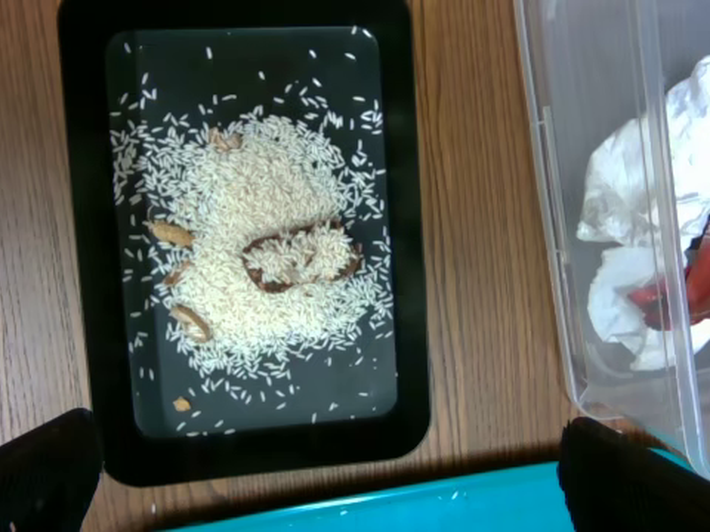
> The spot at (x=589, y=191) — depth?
313 millimeters
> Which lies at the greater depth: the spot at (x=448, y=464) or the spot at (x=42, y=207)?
the spot at (x=448, y=464)
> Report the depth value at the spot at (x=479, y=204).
321 millimeters
